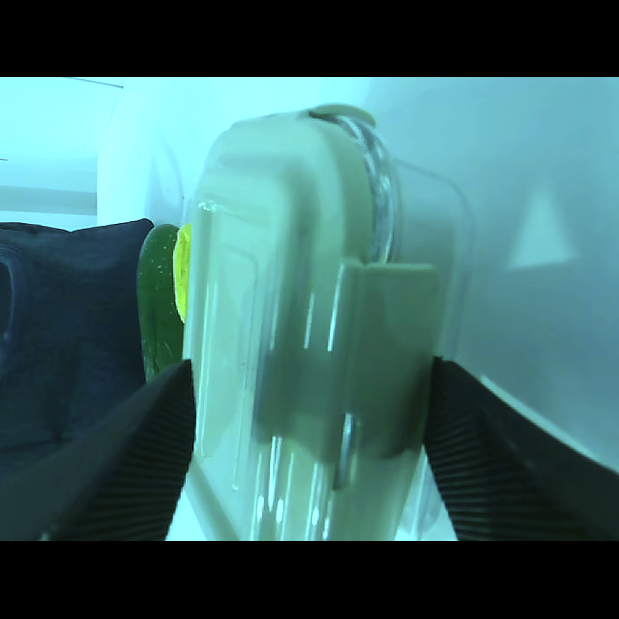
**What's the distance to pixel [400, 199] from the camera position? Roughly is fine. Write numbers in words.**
Four inches.

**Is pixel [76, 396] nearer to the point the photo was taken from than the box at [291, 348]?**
No.

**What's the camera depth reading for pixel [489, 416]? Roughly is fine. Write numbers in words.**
Three inches.

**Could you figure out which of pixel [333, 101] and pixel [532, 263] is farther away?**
Pixel [333, 101].

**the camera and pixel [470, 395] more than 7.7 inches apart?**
No.

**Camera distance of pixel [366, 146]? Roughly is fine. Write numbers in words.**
Four inches.

